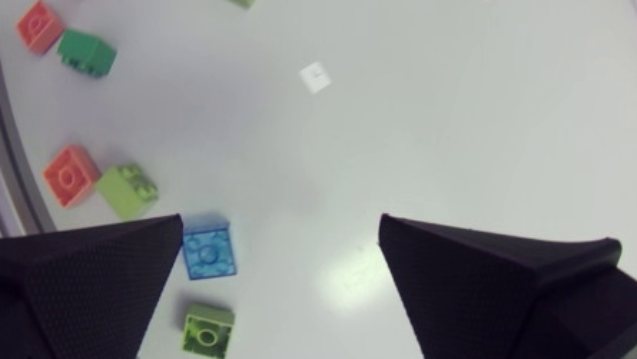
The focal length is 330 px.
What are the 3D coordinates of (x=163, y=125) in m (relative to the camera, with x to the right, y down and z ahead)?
(-0.104, -0.035, 0.199)

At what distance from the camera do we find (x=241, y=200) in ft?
0.695

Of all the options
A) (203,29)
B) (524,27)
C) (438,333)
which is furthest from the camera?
(524,27)

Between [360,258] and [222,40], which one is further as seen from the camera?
[360,258]

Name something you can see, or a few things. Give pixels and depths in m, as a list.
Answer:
- light blue brick [209,251]: 0.192 m

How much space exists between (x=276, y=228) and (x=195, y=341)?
3.95 inches

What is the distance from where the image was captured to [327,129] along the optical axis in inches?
8.65

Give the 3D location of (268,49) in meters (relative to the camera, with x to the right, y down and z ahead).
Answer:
(-0.034, -0.089, 0.209)

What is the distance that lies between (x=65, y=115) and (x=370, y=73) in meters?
0.230

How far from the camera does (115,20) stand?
186mm

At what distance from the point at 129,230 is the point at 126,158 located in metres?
0.154

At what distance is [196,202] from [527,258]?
0.197 metres

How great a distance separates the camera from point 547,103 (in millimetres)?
260

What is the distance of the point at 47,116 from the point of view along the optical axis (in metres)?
0.180

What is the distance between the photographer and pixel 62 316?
4.1 cm

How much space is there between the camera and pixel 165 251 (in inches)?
3.54

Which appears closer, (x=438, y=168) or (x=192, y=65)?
(x=192, y=65)

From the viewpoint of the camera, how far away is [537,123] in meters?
0.258
